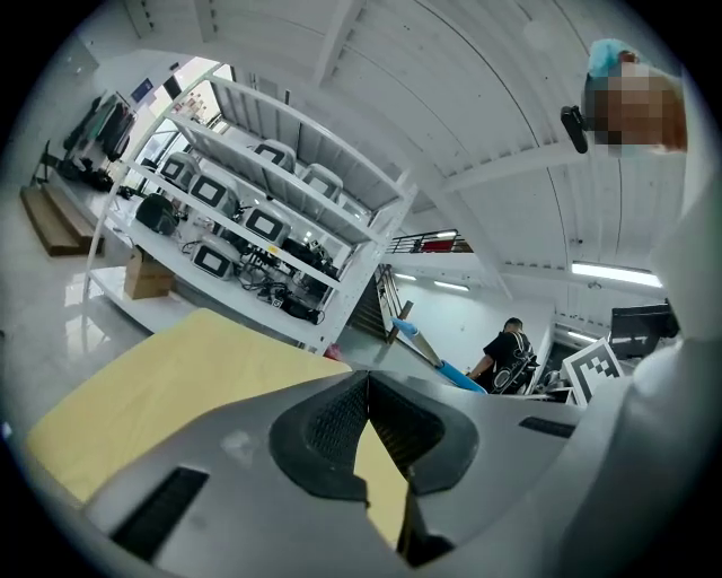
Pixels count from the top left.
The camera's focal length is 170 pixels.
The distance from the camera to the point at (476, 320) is 4.01 metres.
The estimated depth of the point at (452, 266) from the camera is 4.02 metres.
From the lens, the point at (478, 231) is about 2.34 metres away.
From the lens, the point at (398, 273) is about 6.35 metres away.
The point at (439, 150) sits 1.58 metres from the camera.
